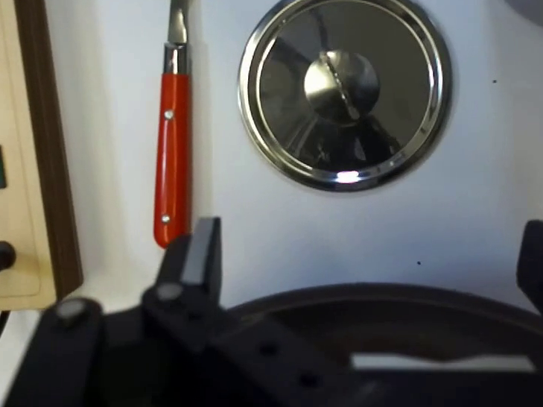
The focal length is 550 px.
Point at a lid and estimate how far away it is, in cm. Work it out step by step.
Location: (345, 60)
Opposite edges: (240, 84), (451, 84)
Apparent span = 451 - 240 = 211 px
Physical span: about 9.8 cm
Distance = focal length * physical span / apparent span = 550 * 9.8 / 211 = 25.5 cm
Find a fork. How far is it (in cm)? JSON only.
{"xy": [173, 203], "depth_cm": 26.7}
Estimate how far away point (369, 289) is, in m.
0.212
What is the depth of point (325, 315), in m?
0.246
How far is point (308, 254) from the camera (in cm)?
27.2
